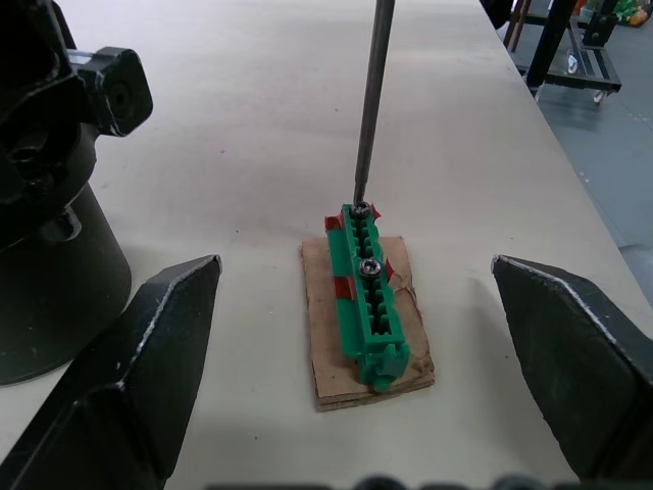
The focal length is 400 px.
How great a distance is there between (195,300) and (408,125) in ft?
0.425

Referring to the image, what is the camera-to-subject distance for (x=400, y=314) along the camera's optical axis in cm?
10.0

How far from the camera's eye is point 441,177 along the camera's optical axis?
0.149 m

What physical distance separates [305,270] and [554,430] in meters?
0.067

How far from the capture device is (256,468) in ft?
0.257

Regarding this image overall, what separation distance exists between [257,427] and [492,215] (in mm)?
98

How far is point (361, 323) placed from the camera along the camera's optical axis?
87mm

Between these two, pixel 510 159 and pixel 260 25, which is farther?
pixel 260 25

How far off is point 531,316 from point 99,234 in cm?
9.7

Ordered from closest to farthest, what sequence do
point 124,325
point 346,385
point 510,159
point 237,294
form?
point 124,325 → point 346,385 → point 237,294 → point 510,159

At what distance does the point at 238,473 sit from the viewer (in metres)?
0.078

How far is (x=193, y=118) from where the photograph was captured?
176 millimetres

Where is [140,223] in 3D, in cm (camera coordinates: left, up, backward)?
(5.8, 0.6, -12.7)

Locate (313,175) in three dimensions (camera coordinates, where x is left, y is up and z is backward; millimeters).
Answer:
(4, 24, -148)

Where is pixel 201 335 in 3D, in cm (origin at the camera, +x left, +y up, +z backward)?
(2.7, -2.0, -8.7)

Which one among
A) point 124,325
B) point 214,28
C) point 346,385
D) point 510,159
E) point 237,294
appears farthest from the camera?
point 214,28

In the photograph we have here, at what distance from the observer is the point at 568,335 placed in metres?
0.070

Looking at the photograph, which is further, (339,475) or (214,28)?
(214,28)

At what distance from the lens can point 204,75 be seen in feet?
0.683

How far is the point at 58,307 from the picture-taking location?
0.279 feet

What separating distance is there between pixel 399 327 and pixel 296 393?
27mm
